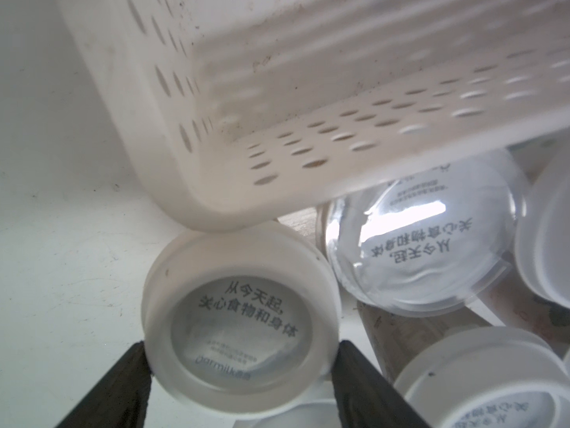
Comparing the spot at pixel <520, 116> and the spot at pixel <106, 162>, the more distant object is the spot at pixel <106, 162>.
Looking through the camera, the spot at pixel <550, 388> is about 0.115 metres away.
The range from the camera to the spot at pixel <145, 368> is 0.083 metres.
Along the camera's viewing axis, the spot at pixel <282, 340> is 0.090 metres out.
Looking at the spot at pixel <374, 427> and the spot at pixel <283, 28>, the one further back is the spot at pixel <283, 28>.
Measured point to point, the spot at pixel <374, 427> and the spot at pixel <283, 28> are 0.142 metres apart.
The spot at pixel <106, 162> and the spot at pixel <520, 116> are 0.162 metres apart.
